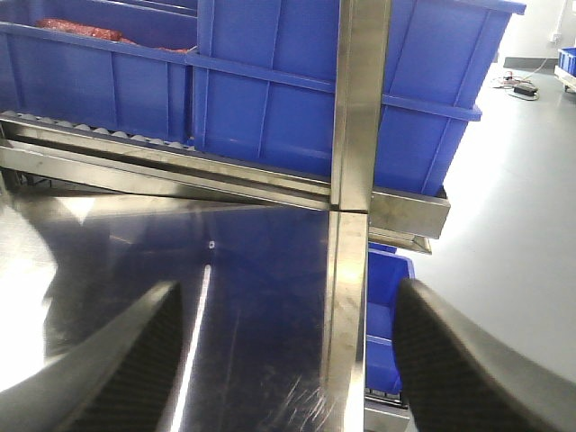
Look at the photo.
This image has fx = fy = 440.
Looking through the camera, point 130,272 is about 56.4 centimetres away.
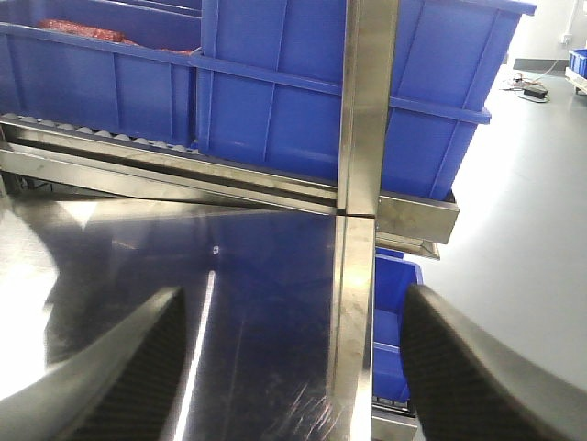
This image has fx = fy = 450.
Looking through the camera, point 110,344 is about 8.7 centimetres away.
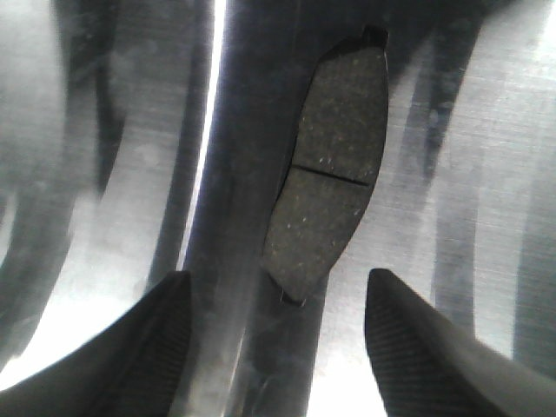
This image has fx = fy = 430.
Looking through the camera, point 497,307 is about 18.8 centimetres away.
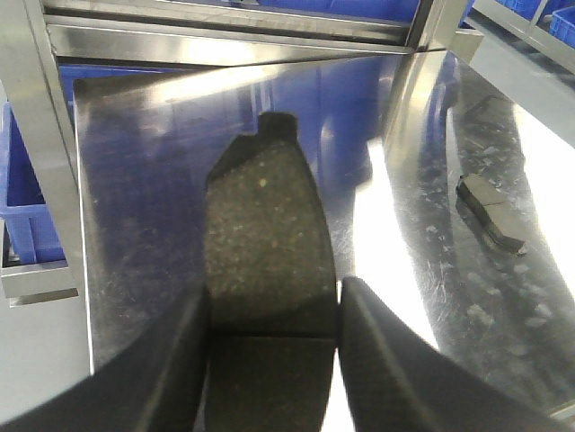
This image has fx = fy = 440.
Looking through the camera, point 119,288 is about 37.3 centimetres away.
